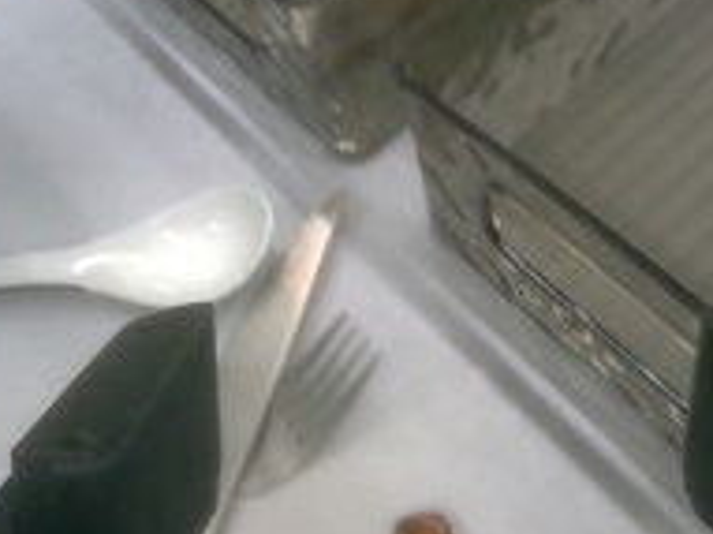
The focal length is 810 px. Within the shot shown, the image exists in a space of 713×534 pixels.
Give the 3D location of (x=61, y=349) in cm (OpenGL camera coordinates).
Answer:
(-9.7, -2.7, -27.1)

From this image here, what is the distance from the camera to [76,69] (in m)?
0.33

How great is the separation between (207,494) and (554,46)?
0.20 m

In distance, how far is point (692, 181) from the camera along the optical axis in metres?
0.26

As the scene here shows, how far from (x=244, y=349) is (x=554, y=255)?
0.331 feet

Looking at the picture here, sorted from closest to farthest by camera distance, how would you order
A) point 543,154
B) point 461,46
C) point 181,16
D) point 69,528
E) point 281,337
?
point 69,528 → point 461,46 → point 281,337 → point 543,154 → point 181,16

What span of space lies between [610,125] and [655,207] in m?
0.04

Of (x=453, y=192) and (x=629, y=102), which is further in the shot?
(x=629, y=102)

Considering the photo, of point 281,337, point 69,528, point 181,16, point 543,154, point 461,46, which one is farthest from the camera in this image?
point 181,16

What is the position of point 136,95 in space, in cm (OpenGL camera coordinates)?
(-8.5, 6.6, -31.9)

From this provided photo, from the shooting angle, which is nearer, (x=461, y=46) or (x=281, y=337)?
(x=461, y=46)

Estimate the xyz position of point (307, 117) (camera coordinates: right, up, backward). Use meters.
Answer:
(-0.016, 0.051, -0.280)

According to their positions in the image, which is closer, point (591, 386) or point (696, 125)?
point (591, 386)

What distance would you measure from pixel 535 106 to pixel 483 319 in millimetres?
75

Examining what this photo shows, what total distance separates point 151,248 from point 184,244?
0.45 inches

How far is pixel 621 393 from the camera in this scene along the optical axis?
8.83 inches

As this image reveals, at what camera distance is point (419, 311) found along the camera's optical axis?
0.837ft

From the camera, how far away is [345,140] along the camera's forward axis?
27.4cm

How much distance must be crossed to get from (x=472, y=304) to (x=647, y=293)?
8.7 centimetres

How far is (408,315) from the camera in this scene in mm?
255

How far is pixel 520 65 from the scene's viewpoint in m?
0.25

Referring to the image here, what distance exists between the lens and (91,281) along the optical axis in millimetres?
269

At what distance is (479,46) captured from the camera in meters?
0.23
